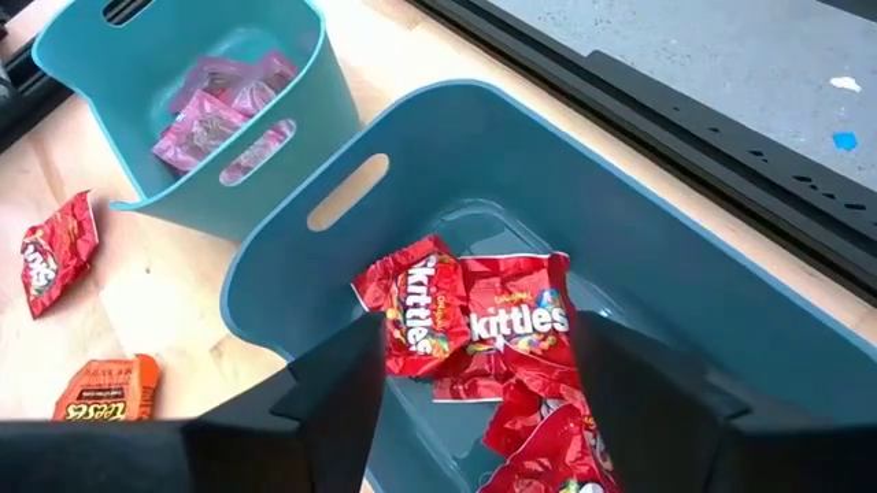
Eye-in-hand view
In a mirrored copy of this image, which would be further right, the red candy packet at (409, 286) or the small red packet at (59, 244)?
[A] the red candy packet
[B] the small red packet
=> [B]
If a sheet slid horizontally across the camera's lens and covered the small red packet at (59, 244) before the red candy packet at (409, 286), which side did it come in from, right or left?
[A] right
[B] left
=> [B]
